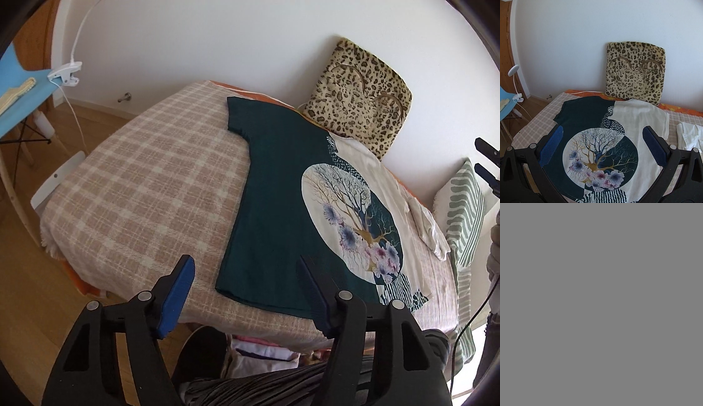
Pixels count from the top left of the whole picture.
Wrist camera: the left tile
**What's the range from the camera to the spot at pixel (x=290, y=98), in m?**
The depth is 0.638m.

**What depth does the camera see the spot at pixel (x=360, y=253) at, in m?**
Maybe 0.266m.

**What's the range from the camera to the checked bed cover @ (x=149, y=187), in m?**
Maybe 0.223m.

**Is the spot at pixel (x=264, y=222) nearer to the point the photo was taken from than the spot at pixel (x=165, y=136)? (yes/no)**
Yes

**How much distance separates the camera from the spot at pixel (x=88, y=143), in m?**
Somewhere near 0.681m.

